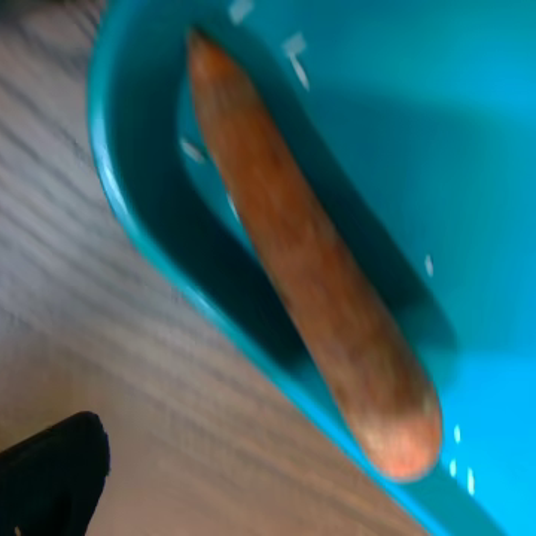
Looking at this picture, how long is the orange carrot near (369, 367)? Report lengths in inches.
around 4.8 in
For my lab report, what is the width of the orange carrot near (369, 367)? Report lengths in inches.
around 0.8 in
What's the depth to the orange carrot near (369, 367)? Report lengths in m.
around 0.122 m
